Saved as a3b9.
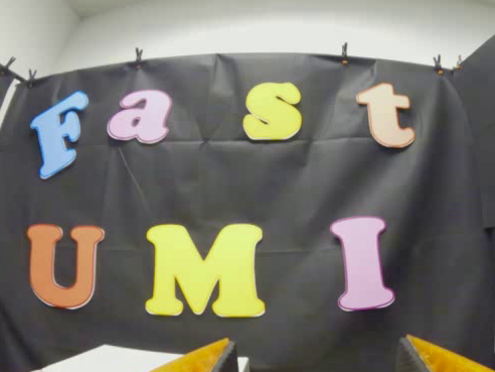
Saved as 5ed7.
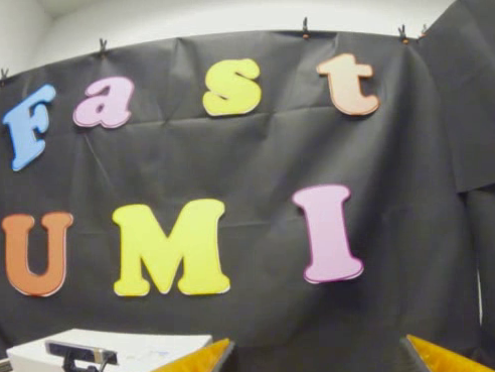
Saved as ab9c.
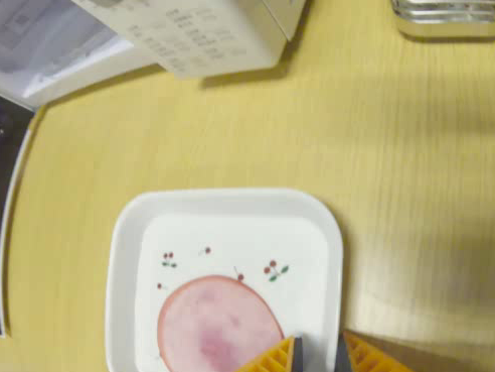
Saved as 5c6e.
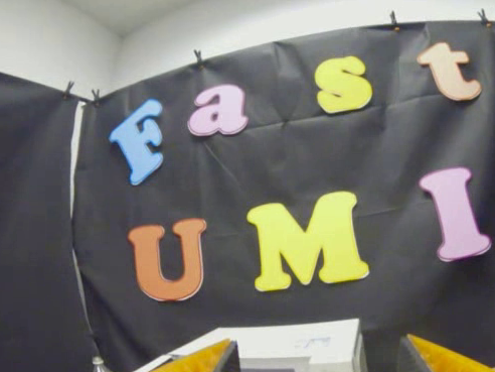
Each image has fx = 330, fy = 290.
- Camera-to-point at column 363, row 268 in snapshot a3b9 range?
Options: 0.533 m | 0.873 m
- 0.873 m
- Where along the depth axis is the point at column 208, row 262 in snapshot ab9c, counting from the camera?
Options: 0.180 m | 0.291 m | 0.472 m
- 0.180 m
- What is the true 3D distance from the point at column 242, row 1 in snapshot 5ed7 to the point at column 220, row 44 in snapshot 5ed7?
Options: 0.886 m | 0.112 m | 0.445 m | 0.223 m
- 0.445 m
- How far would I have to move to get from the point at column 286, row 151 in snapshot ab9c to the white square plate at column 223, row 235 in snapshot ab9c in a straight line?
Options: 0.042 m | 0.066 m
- 0.066 m
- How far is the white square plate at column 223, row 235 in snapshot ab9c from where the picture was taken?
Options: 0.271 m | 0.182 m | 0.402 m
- 0.182 m
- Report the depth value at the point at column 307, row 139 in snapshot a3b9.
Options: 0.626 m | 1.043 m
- 1.043 m
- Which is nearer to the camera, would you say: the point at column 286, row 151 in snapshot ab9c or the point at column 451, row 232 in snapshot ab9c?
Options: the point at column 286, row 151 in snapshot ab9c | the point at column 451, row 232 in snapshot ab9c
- the point at column 451, row 232 in snapshot ab9c
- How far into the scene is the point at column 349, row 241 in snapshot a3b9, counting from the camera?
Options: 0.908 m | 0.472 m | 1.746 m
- 0.908 m
